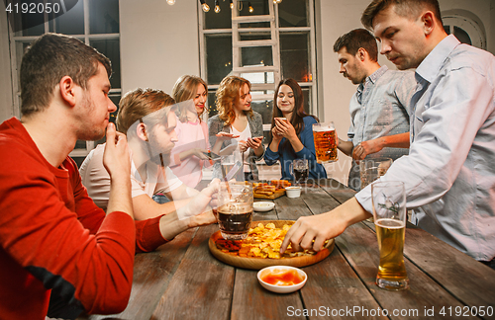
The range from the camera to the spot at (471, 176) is 963 mm.
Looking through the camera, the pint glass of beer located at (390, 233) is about 695 mm away.
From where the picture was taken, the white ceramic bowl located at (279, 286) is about 662 mm away.
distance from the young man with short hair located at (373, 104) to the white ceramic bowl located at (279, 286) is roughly 1452 mm
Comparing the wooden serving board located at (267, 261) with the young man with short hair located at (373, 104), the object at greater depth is the young man with short hair.
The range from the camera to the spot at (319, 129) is 1495 mm.
